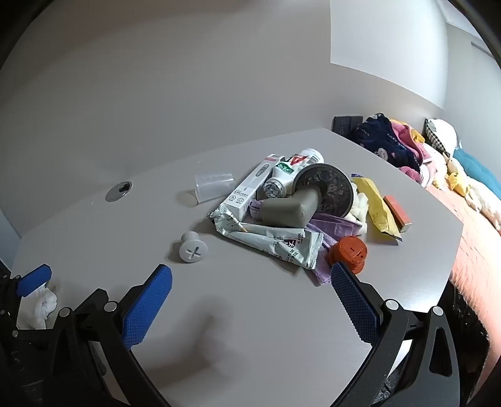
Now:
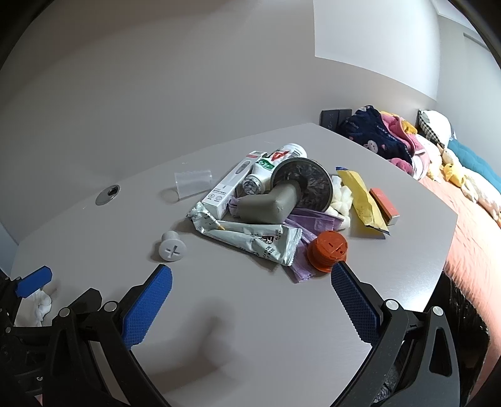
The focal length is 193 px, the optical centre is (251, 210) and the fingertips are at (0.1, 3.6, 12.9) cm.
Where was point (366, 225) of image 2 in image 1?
[381, 232]
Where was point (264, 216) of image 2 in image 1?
[287, 220]
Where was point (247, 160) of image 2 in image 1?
[266, 163]
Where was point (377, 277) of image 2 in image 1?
[390, 281]
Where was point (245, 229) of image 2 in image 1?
[268, 232]
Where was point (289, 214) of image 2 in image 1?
[310, 219]
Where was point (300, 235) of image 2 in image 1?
[321, 240]
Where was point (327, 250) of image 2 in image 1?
[350, 255]
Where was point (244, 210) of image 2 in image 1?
[266, 213]
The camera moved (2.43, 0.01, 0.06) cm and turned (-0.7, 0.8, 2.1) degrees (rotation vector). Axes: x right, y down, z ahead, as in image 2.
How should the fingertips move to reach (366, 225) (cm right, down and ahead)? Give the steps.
In image 1: (381, 232)
Lens distortion: too large to triangulate
Estimated depth ≈ 21.4 cm
Right of the camera ≈ 14.7 cm
Down from the camera ≈ 2.0 cm
Offset = (right, down, depth) − fingertips = (14.7, 2.0, 21.4) − (0.1, 3.6, 12.9) = (14.6, -1.6, 8.5) cm
Is that point where the fingertips would close? no
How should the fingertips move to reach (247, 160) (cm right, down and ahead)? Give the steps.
In image 1: (266, 163)
Lens distortion: small
With the camera's turn undone = (266, 163) rotated by (0.7, -0.8, -2.1) degrees = (262, 160)
Parallax in x = 262 − 247 = 15 px
Pixels from centre = 262 − 251 = 11 px
Depth = (focal length × move right − pixels from centre × move ahead) / parallax = (193 × 2.43 − 11 × 0.06) / 15 = (468.99 − 0.66) / 15 = 468.33 / 15 = 31.2 cm
Right of the camera ≈ -0.7 cm
Down from the camera ≈ -8.3 cm
Offset = (right, down, depth) − fingertips = (-0.7, -8.3, 31.2) − (0.1, 3.6, 12.9) = (-0.8, -11.9, 18.3) cm
Is that point where the fingertips would close? no
